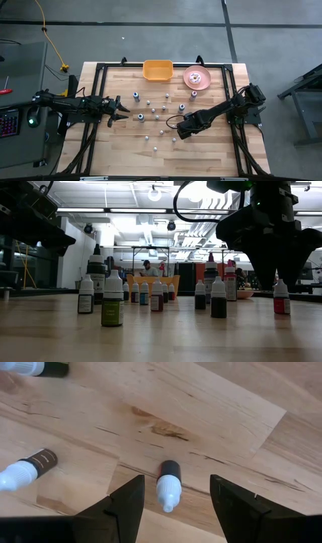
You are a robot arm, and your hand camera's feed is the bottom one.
How far does the red-labelled bottle at (168, 484) lie from the point of view of this shot, in centimeters? No need to be exact.
11cm
Depth reading at the point at (110, 423), in centimeters? No need to be exact.
13cm
The point at (132, 398) vs the point at (125, 489): is the first one nearer the camera?
no
What's the camera's distance to the point at (267, 424), in centimeters? No need to be exact.
12cm
Looking at this photo, what's the depth of the point at (41, 435), in centimeters? No need to be exact.
14cm
Please report the distance between the lens and the point at (51, 410). Use centimeters. No need to be exact.
13cm
How far off is the point at (164, 472) from whoever took this picture, in centimeters? No need to be exact.
12cm
